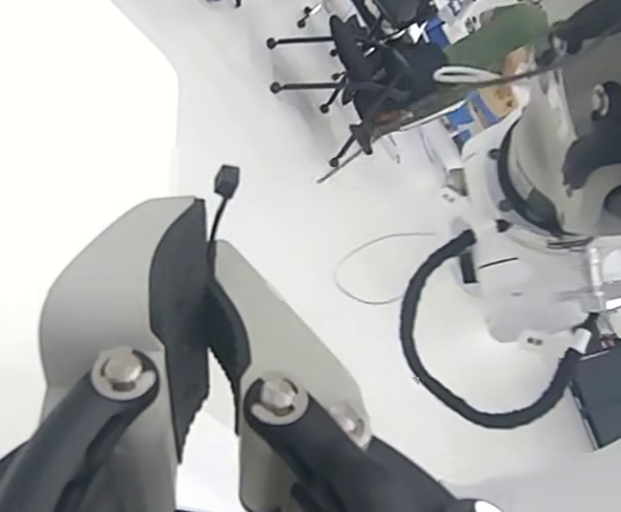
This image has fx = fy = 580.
**Question:** depth of point x=254, y=283
**Answer:** 0.11 m

**Question:** What's the distance to point x=589, y=11 from the camera position?
**Answer:** 0.14 m

**Question:** How far into the scene is point x=25, y=429, counting from the camera?
**Answer:** 0.30 m

**Question:** Does point x=329, y=314 sit beyond the 1.4 m mark from the camera? Write 1 for yes and 0 for no.
**Answer:** 1

